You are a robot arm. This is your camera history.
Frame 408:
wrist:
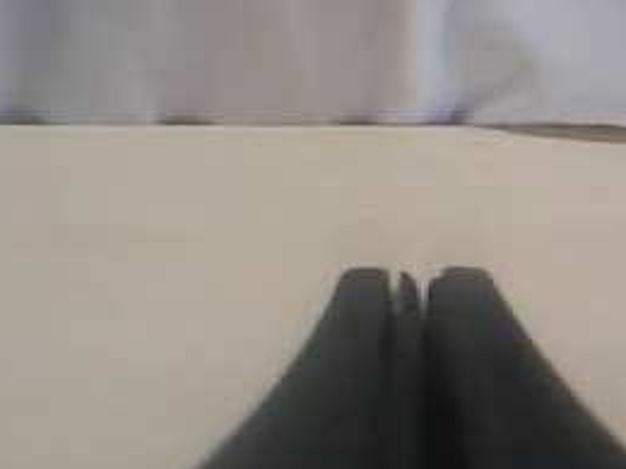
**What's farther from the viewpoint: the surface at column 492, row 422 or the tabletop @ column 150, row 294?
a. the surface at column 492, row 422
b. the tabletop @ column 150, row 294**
b

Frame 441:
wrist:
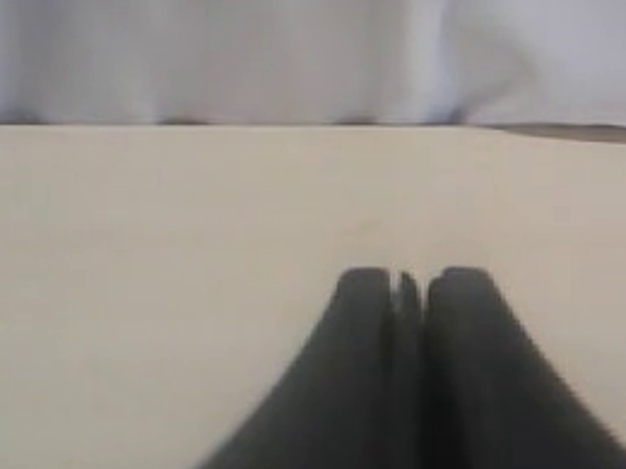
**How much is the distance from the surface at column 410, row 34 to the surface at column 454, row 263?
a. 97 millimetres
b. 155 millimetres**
b

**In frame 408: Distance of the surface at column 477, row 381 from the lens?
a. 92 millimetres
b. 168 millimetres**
a

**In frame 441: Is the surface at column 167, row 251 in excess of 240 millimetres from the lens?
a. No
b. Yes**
b

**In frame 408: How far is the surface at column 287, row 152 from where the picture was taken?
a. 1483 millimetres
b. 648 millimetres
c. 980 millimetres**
b

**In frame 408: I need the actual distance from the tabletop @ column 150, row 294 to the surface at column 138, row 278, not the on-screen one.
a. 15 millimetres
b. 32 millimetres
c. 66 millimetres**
a

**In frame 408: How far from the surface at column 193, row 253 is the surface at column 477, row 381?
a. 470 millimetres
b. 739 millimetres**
a

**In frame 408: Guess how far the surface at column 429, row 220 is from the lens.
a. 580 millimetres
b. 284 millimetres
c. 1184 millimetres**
a

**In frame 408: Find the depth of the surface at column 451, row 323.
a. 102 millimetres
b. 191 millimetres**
a

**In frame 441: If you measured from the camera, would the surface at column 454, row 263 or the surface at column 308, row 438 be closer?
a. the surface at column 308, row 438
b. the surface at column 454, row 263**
a

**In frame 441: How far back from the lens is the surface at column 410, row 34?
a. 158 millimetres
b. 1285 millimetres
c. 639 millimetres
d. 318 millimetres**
c

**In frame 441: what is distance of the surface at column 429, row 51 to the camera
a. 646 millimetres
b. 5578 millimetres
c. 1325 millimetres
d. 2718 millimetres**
a

